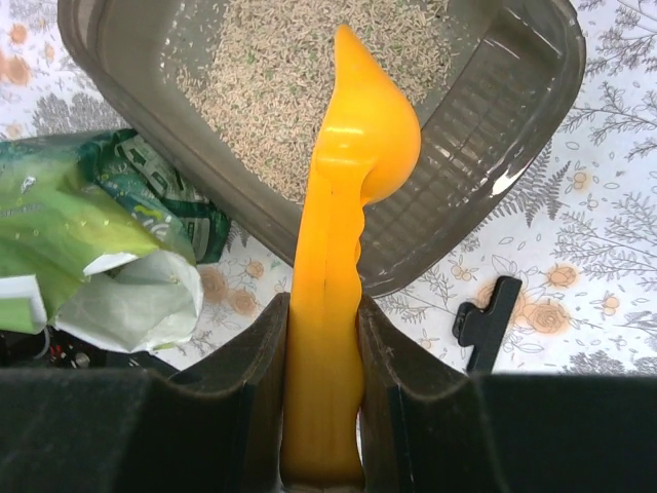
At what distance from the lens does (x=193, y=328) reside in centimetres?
28.9

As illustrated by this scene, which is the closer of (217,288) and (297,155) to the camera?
(297,155)

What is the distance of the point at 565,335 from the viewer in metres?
0.35

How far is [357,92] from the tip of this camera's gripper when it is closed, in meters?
0.09

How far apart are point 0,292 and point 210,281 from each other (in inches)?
9.03

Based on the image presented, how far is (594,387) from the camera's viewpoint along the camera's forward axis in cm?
3.4

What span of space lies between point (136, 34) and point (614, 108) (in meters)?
0.42

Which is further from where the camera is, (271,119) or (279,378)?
(271,119)

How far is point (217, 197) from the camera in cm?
31.6

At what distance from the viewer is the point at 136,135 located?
364 millimetres

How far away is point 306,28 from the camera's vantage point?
34.5 cm

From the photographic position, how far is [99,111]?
432mm

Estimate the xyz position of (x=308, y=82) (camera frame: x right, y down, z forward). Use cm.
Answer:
(-1.8, -14.5, 34.7)

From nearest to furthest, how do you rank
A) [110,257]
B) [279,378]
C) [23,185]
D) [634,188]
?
[279,378], [110,257], [23,185], [634,188]

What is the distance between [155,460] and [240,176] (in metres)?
0.36

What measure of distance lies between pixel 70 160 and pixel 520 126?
317 millimetres

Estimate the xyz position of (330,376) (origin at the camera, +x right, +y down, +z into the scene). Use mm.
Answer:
(0, 34, 110)

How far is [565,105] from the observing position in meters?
0.26

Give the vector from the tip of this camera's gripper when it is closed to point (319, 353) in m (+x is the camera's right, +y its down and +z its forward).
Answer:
(-0.001, 0.010, -0.035)

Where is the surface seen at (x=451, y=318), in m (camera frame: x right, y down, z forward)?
(0.114, 0.063, 0.374)

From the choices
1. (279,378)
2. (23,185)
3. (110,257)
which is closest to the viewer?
(279,378)

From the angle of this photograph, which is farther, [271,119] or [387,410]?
[271,119]

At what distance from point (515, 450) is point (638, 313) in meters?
0.39

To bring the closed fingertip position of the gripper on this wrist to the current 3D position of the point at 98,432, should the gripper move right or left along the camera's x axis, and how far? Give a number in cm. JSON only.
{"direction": "left", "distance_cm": 1.7}

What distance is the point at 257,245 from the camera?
412 millimetres

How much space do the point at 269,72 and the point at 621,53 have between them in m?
0.28

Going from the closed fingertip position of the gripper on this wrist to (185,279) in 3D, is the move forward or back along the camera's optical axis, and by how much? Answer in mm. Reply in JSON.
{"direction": "forward", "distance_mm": 145}
